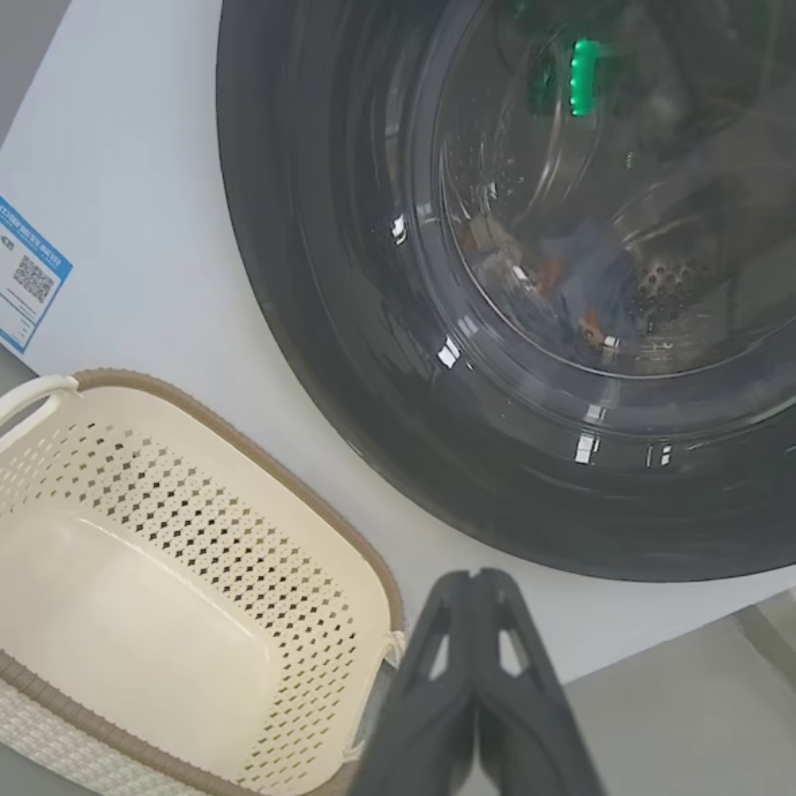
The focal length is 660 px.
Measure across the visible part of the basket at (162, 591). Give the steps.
Actual span ≈ 23.8 cm
Opposite edges: (49, 767), (256, 447)
Span in the image = √((256 - 49)² + (767 - 447)²) = 381 px
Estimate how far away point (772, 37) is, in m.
0.326
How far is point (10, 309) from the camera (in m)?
0.486
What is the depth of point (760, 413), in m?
0.408
